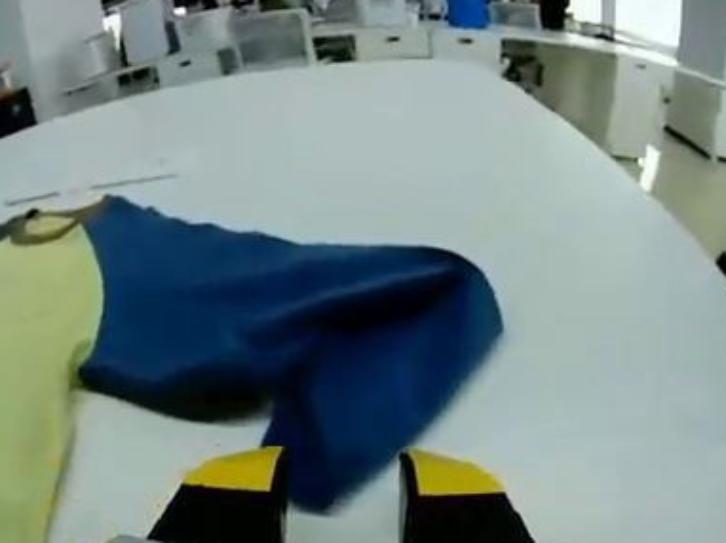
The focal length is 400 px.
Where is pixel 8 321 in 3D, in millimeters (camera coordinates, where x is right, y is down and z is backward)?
(-239, 36, -194)

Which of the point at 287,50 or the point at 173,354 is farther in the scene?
the point at 287,50

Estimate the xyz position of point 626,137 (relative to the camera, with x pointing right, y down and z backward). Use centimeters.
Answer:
(180.2, -88.6, -220.8)

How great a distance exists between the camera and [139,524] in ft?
0.372

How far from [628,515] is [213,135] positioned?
0.524 m

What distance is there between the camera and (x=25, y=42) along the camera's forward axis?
1.554m

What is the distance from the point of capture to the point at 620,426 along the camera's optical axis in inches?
5.61

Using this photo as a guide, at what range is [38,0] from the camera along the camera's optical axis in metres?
1.538

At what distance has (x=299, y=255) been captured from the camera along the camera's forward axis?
0.767ft

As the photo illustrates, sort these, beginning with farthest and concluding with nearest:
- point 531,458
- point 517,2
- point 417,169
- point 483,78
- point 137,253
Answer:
point 517,2 > point 483,78 > point 417,169 > point 137,253 > point 531,458

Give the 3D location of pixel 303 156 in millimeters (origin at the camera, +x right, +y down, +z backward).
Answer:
(-57, -112, -378)

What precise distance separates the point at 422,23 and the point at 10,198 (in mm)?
2318

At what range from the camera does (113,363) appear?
0.166 meters

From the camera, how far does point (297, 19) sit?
5.769 feet

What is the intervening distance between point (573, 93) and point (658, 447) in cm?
311.8

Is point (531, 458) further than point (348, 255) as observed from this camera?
No

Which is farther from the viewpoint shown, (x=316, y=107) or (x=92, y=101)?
(x=92, y=101)

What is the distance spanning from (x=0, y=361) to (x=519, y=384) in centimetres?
28.9

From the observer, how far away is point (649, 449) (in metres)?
0.130

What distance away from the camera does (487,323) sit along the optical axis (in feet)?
0.599

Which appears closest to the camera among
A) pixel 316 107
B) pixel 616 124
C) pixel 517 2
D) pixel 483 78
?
pixel 316 107

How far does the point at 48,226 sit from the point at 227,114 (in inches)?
12.79

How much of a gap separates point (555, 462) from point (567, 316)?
3.47 inches
